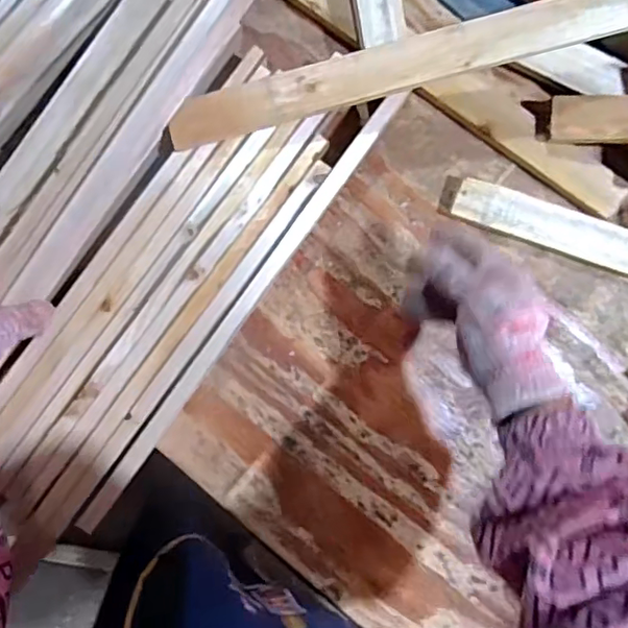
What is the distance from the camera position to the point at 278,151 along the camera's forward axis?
21.04 inches

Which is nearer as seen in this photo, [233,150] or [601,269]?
[233,150]

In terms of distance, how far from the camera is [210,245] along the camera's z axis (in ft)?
1.731

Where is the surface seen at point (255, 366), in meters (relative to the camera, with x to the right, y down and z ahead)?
(-0.059, 0.050, 0.566)

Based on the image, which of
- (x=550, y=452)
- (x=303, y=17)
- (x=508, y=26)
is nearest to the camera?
(x=550, y=452)

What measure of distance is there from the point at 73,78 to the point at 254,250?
0.225m

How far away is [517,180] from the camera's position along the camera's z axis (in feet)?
1.955

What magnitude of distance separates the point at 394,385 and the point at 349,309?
8.5 cm

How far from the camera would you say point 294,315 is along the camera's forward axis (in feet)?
1.874

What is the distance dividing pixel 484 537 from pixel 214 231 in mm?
324

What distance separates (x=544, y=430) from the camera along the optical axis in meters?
0.408

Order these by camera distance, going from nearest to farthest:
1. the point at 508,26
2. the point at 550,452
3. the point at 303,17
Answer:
1. the point at 550,452
2. the point at 508,26
3. the point at 303,17

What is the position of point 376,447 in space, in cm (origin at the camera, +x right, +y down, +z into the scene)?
(5.6, 12.7, 58.3)

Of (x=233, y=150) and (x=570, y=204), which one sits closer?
(x=233, y=150)

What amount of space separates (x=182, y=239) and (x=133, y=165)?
0.078 meters

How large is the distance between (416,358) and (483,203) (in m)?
0.158

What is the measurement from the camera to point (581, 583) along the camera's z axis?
354mm

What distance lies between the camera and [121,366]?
518 millimetres

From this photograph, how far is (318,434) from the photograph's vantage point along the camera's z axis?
1.895ft

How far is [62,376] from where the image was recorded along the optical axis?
0.513m

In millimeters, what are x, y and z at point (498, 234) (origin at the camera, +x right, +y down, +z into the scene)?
(171, -76, 589)

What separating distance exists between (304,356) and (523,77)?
1.109ft

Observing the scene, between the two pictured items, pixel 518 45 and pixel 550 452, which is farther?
pixel 518 45
